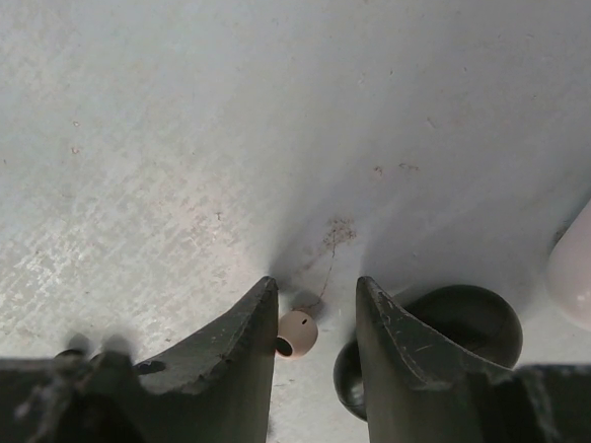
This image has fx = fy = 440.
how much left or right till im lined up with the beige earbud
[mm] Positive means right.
-6
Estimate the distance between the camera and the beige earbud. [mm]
152
